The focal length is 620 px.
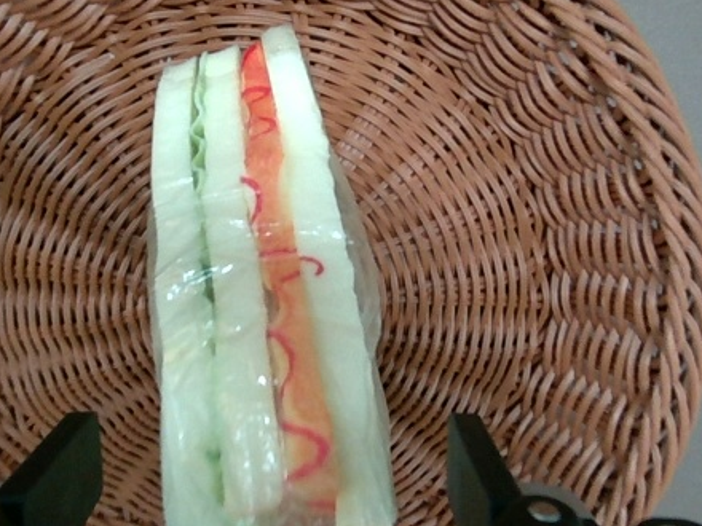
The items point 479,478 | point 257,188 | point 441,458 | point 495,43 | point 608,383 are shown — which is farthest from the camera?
point 441,458

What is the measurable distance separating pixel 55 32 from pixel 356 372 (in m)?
0.157

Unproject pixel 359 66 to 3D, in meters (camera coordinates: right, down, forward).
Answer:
(0.003, -0.070, 0.215)

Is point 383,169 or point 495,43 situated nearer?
point 495,43

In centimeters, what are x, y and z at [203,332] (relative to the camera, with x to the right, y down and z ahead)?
(-3.3, 1.5, 13.8)

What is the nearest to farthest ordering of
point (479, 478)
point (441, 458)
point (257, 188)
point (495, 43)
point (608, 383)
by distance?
1. point (479, 478)
2. point (257, 188)
3. point (495, 43)
4. point (608, 383)
5. point (441, 458)

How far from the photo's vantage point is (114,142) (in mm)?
217

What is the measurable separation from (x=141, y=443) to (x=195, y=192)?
13.6 centimetres

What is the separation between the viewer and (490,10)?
18.6 cm

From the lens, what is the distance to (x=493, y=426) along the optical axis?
247 millimetres

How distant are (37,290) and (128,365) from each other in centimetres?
4.5

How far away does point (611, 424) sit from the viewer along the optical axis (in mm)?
214

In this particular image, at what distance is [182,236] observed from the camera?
0.490 ft

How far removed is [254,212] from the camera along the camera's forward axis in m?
0.148

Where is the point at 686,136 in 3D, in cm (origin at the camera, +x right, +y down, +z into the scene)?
(9.8, -3.7, 18.3)

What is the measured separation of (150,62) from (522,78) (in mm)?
128

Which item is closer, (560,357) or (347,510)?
(347,510)

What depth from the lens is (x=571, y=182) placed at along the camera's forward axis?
0.212m

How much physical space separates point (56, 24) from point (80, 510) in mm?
152

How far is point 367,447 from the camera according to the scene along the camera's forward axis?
13.1cm

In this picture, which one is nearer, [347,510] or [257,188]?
[347,510]

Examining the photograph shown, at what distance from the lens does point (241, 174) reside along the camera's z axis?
154 mm

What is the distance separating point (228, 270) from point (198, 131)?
0.143ft
